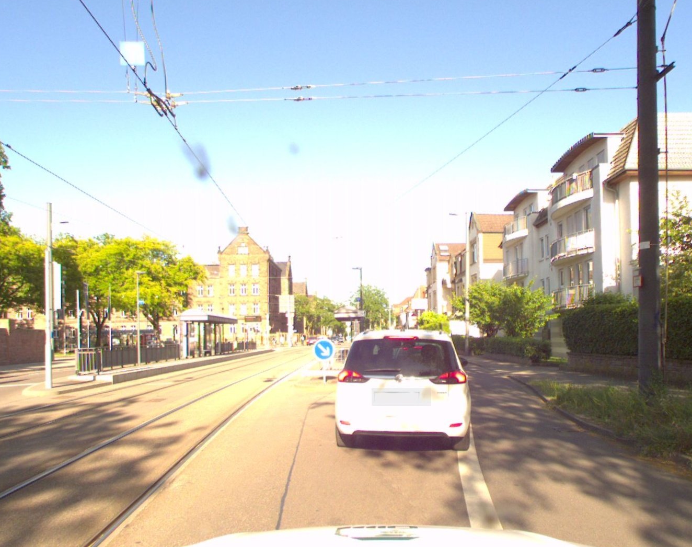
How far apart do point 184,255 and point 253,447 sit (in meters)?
55.2

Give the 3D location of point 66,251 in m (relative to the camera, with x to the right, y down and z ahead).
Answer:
(-30.19, -2.09, 57.25)

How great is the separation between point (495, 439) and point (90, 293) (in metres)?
54.2

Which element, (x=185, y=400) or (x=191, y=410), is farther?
(x=185, y=400)

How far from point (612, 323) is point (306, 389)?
955 cm

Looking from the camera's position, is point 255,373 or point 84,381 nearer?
point 84,381

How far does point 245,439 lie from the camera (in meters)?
7.49

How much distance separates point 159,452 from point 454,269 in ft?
194

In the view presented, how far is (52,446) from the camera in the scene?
7438 millimetres

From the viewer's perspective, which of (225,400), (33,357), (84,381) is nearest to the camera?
(225,400)

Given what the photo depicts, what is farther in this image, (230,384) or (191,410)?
(230,384)

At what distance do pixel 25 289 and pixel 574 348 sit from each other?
57382mm

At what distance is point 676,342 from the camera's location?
12171mm

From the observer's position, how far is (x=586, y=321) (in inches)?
663

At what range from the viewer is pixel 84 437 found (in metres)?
7.89

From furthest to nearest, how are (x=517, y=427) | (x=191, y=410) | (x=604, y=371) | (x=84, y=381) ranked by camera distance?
(x=84, y=381) > (x=604, y=371) > (x=191, y=410) > (x=517, y=427)

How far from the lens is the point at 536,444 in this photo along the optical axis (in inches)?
267

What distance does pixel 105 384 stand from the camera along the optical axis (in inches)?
677

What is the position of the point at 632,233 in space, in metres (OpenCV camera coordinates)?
(13.32, -1.77, 23.20)

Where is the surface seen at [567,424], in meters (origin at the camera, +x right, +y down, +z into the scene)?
(3.92, 2.64, 8.51)

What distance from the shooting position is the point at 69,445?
7.45 meters

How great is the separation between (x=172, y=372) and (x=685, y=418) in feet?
70.6

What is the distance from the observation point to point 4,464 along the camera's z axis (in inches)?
250
